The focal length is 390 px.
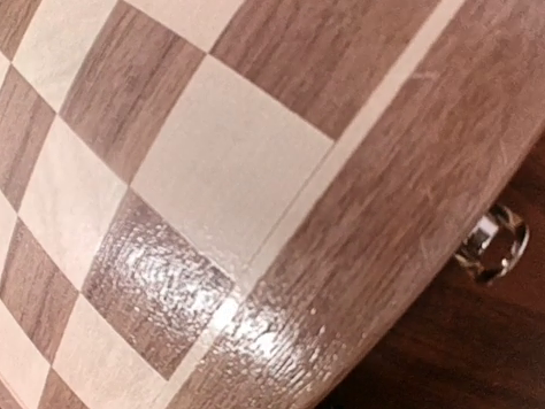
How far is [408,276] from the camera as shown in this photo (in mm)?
60

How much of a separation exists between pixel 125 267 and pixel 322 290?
0.044 meters

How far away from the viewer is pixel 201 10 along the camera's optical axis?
7.2cm

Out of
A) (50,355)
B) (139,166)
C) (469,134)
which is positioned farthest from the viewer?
(50,355)

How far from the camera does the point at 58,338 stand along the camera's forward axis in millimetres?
96

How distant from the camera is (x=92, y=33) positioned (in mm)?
83

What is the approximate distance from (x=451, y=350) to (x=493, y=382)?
1.4cm

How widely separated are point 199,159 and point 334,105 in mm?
27

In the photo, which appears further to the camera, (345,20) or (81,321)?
(81,321)

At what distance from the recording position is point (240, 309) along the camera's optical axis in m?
0.072

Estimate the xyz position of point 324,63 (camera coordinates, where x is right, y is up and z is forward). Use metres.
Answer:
(0.009, 0.024, 0.064)

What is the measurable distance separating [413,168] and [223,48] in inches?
1.64

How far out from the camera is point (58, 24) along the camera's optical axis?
3.45 inches

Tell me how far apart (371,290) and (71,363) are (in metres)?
0.088

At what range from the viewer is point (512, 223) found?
7.2 cm

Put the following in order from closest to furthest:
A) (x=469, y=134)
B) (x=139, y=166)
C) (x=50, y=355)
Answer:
(x=469, y=134)
(x=139, y=166)
(x=50, y=355)

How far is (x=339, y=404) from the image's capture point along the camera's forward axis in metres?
0.088

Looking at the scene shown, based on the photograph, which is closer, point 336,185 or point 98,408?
point 336,185

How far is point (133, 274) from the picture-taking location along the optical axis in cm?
8.1

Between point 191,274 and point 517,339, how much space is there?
0.243 feet

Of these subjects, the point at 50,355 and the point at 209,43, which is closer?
the point at 209,43

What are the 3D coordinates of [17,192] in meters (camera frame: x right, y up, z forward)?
(-0.073, 0.004, 0.096)

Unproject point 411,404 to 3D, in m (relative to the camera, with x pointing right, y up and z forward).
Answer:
(0.033, -0.050, 0.083)
